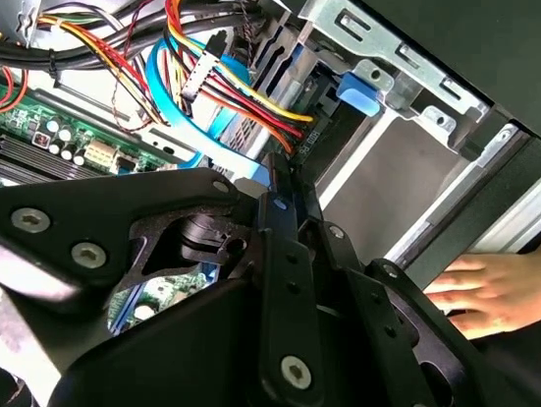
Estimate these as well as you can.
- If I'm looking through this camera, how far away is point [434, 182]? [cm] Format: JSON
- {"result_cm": 19.7}
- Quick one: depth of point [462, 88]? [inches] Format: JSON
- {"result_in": 5.6}
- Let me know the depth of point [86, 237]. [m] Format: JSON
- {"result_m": 0.074}
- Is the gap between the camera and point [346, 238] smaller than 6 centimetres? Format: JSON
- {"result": false}
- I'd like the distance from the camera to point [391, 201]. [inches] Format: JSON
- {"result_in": 9.0}
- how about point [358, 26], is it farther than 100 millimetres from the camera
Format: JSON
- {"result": true}
